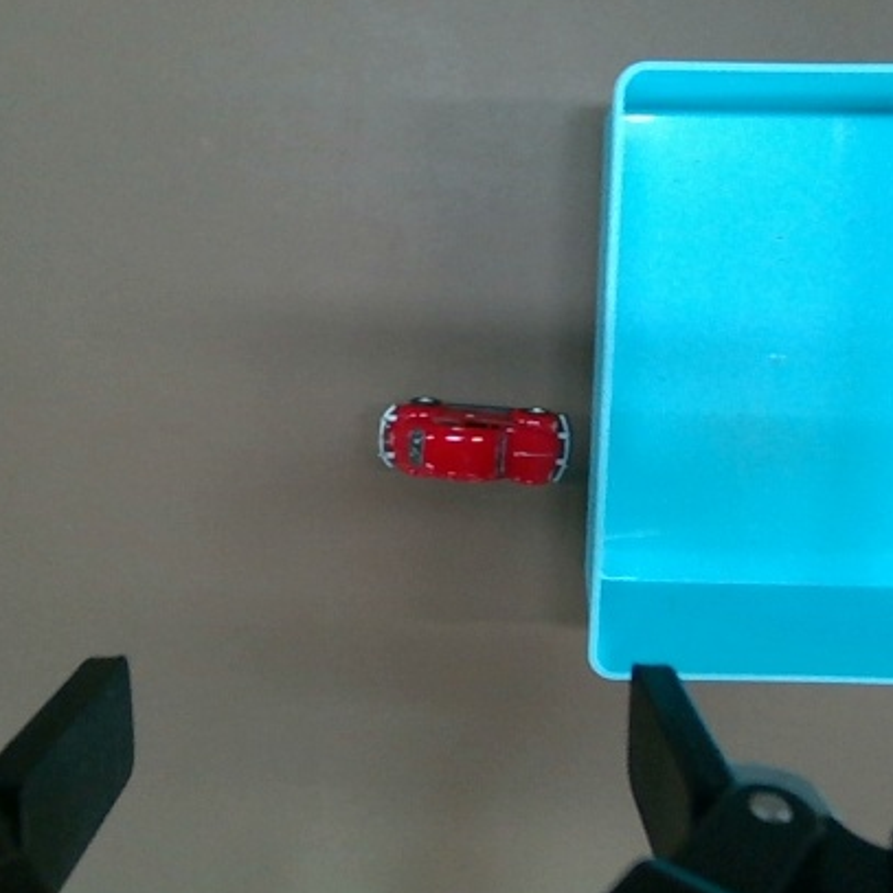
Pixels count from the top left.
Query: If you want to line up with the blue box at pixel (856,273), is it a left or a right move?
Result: right
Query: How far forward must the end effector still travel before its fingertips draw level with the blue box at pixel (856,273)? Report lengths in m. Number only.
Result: 0.349
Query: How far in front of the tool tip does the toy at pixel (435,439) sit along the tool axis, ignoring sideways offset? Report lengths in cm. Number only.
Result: 34.0
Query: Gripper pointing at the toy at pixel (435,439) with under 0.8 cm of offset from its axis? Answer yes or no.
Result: no
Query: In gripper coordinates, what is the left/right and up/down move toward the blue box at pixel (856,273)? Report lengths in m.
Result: right by 0.260, then up by 0.081
